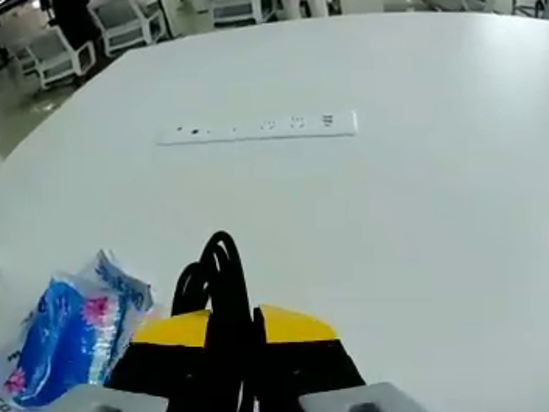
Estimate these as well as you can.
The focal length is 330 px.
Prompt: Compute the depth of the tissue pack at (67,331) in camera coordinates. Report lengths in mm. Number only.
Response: 225

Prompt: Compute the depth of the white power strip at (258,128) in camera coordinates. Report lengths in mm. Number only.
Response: 452

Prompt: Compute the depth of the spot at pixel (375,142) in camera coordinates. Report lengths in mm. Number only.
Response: 387

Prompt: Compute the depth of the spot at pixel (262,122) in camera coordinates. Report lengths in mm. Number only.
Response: 462

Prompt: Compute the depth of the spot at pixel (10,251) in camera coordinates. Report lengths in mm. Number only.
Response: 347

